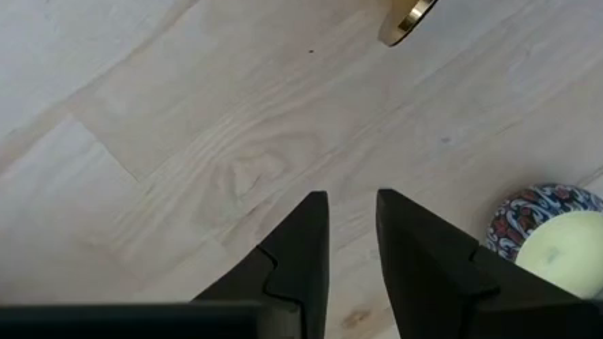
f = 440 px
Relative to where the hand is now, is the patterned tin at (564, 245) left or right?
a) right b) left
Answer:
a) right
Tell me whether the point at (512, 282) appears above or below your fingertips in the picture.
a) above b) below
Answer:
b) below
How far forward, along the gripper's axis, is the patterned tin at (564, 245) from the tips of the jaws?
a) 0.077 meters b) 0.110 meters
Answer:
a) 0.077 meters
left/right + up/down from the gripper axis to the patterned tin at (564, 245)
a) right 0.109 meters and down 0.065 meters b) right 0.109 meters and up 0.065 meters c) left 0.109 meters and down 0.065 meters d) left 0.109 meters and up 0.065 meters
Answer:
a) right 0.109 meters and down 0.065 meters
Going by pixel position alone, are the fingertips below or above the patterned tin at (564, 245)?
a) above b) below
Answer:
a) above
